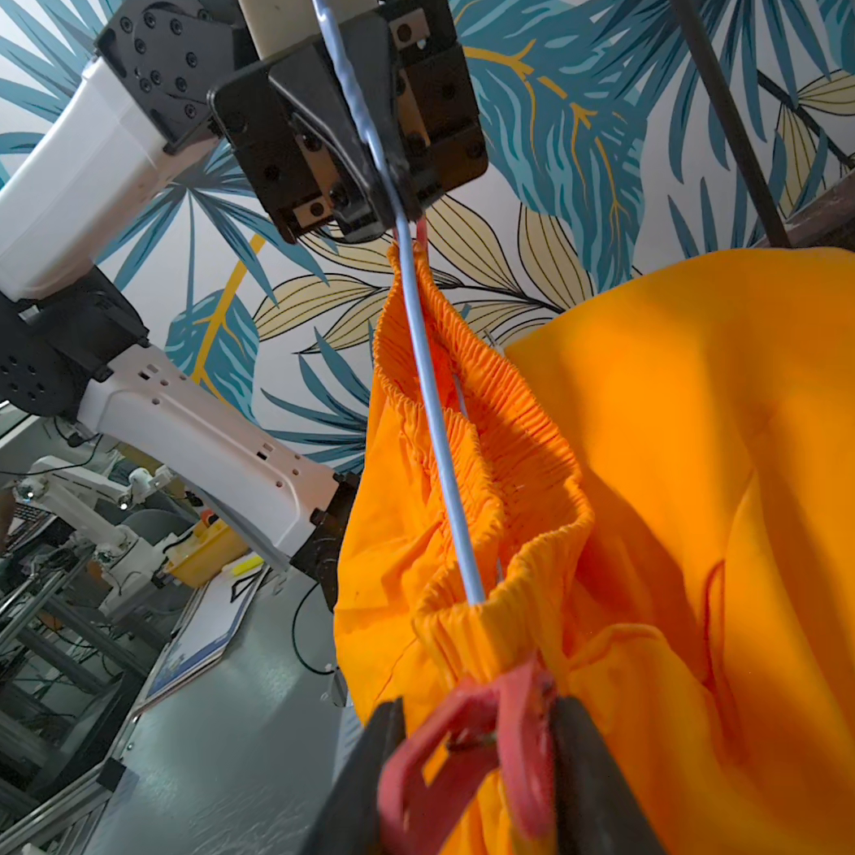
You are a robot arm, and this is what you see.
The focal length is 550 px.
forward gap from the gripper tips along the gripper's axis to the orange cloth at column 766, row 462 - 3.9 in
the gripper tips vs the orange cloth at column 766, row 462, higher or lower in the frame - Lower
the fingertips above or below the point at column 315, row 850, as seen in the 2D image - Above
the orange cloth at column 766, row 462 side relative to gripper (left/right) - Right
